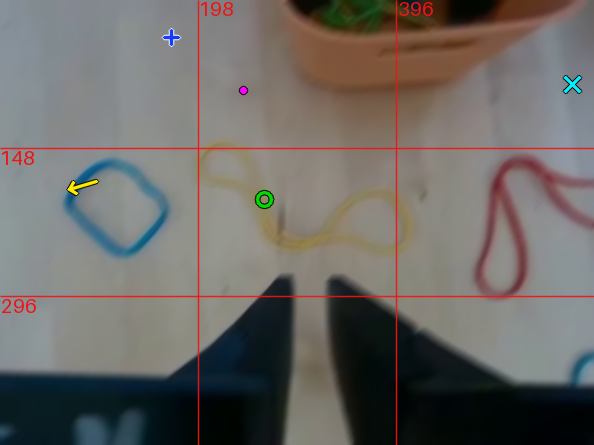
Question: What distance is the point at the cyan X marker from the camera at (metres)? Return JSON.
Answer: {"result_m": 0.265}

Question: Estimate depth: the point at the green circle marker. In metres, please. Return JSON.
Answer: {"result_m": 0.244}

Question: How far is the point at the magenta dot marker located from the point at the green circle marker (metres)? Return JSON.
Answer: {"result_m": 0.071}

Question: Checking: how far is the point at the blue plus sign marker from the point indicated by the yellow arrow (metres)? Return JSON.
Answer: {"result_m": 0.117}

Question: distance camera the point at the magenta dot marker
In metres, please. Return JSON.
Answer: {"result_m": 0.251}

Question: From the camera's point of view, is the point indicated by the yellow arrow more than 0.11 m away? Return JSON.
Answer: {"result": true}

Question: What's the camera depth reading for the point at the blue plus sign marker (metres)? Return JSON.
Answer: {"result_m": 0.252}

